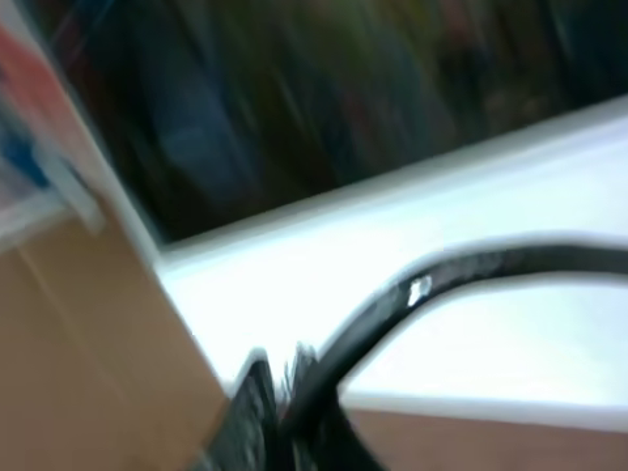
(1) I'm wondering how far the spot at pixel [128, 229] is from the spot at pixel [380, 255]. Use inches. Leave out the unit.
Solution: 24.0
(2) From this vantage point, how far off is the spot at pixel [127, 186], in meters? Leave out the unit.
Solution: 0.974
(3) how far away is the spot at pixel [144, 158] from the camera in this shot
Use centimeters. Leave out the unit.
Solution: 101.8
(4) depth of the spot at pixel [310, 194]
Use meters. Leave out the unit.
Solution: 0.887
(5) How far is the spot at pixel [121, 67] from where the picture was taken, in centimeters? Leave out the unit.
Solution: 94.1
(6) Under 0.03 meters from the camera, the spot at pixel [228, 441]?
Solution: No
